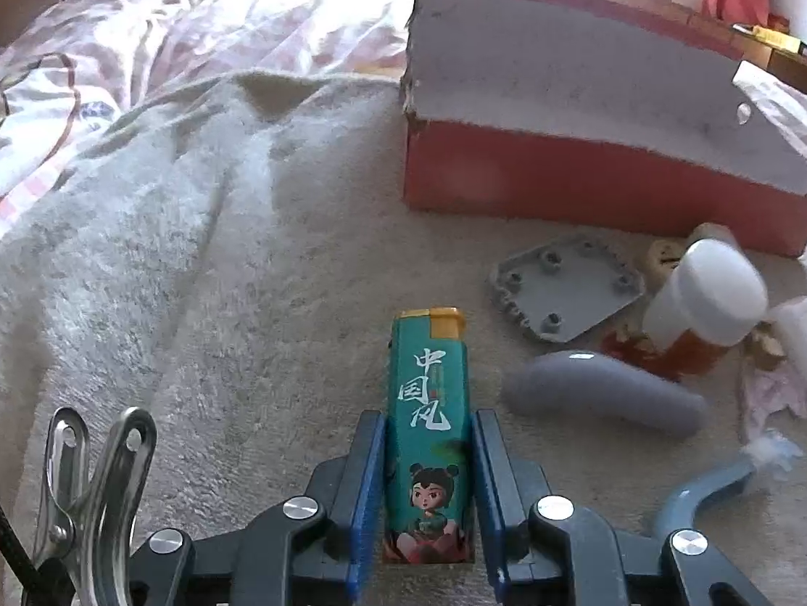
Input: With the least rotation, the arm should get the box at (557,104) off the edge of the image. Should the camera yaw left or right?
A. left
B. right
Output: A. left
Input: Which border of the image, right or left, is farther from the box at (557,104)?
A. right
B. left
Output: B. left
